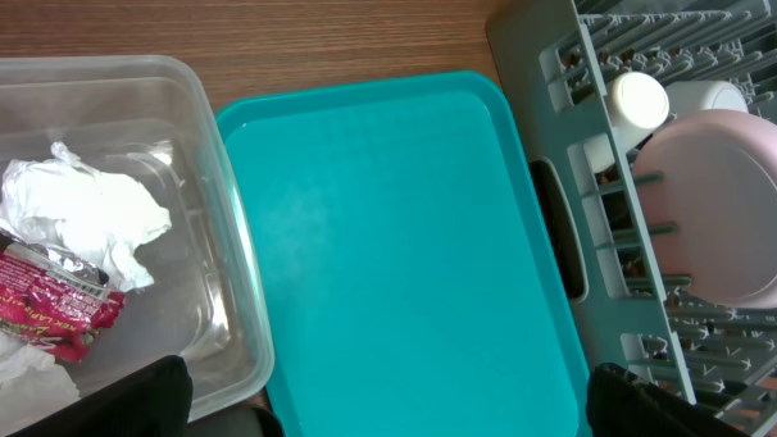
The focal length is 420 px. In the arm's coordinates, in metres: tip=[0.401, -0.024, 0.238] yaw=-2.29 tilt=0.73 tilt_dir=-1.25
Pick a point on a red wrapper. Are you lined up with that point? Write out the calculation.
Red wrapper: pixel (49, 308)
Spot straight below the gripper: (279, 332)
Offset right in the picture ≈ -0.118 m
Offset up in the picture ≈ 0.011 m
Picture right, in the arm's axes = (cos(yaw), sin(yaw)) = (cos(-2.29), sin(-2.29)) = (-0.659, -0.752)
Picture up, in the arm's axes = (-sin(yaw), cos(yaw)) = (0.752, -0.659)
Move = offset right × picture right + offset up × picture up = -0.118 × (-0.659, -0.752) + 0.011 × (0.752, -0.659) = (0.086, 0.081) m
Goal = tip + move = (0.401, -0.024) + (0.086, 0.081) = (0.487, 0.057) m
Length of the move = √(0.086² + 0.081²) = 0.118 m
Lined up (within 0.02 m)? 0.118 ≥ 0.02, so no
